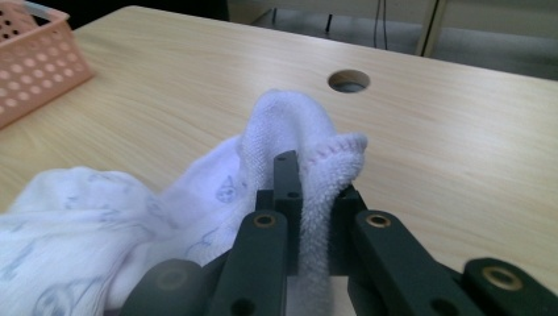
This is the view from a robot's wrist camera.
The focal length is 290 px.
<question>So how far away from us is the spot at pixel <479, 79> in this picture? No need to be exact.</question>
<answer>31 centimeters.</answer>
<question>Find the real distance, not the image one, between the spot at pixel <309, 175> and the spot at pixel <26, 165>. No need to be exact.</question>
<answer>35 centimeters.</answer>
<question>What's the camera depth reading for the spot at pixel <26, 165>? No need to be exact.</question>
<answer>30 centimeters.</answer>
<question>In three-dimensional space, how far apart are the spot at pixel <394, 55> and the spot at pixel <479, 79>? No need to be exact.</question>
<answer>10 centimeters.</answer>
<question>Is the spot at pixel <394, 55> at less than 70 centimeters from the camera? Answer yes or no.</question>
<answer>Yes.</answer>
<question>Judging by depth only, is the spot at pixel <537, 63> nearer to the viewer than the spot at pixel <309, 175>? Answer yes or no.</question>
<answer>No.</answer>
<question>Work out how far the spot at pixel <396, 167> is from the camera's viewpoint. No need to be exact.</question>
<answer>25 centimeters.</answer>
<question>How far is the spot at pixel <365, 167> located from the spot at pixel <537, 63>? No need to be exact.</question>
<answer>162 centimeters.</answer>
